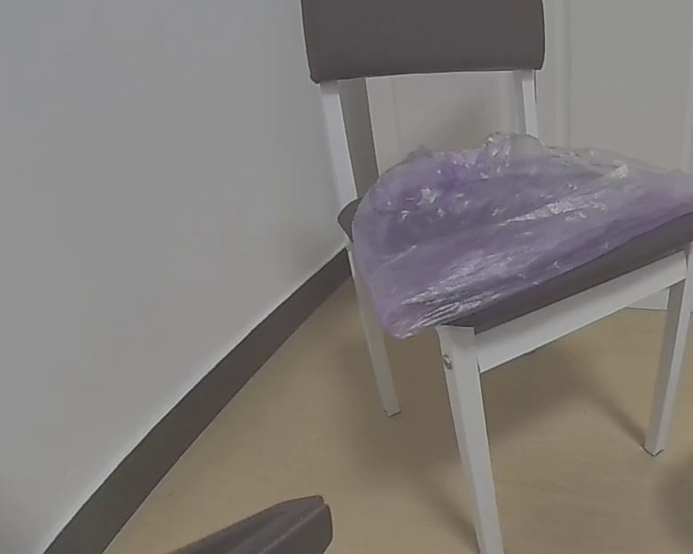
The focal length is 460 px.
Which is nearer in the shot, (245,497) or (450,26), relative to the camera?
(450,26)

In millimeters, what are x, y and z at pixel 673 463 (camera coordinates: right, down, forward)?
(504, 315, 576)

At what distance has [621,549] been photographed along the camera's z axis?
496 mm

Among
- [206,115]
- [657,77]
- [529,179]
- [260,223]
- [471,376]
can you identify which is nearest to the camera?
[471,376]

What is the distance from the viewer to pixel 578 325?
0.424 metres

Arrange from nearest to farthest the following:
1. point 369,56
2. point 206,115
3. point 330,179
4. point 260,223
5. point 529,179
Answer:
point 529,179 < point 369,56 < point 206,115 < point 260,223 < point 330,179

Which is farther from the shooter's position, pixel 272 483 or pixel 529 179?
pixel 272 483

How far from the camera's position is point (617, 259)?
15.07 inches

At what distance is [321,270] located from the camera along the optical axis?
4.407ft

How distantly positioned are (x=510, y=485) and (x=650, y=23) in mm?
896

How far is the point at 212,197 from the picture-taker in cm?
99.7

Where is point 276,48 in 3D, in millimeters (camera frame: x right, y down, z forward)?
(-197, -543, 1097)

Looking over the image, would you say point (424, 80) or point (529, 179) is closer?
point (529, 179)

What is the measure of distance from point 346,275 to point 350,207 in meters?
0.790

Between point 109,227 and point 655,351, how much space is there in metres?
1.089

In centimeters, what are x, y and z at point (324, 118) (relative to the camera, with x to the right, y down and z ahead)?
(-3.9, -22.2, 65.6)

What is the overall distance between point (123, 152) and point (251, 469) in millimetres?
595

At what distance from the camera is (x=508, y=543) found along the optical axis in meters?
0.573

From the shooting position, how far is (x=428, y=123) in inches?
40.13

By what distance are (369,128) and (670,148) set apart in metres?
0.729

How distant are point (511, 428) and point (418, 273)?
1.766 feet

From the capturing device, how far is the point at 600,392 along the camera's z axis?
2.540 ft

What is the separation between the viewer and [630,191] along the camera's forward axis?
0.389 metres
